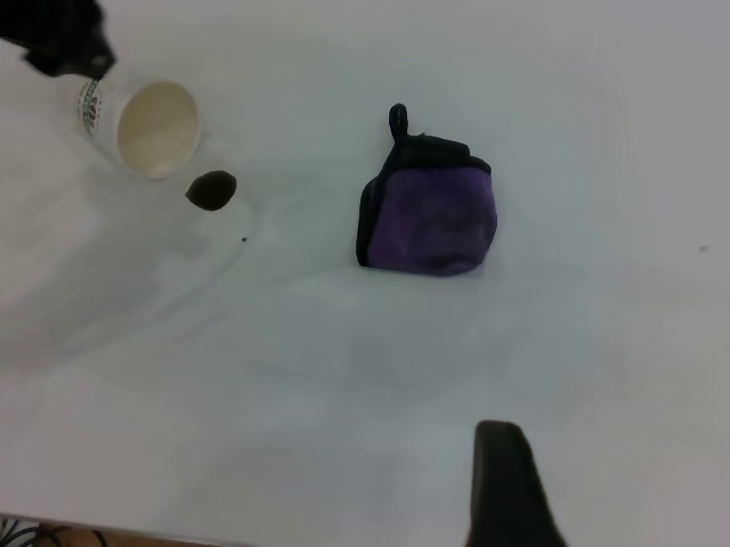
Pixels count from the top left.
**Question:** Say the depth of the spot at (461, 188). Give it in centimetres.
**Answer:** 56.9

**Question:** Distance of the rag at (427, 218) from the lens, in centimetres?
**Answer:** 56.1

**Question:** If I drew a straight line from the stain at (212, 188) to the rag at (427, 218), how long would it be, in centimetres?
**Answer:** 19.7

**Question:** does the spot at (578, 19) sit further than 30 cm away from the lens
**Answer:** yes

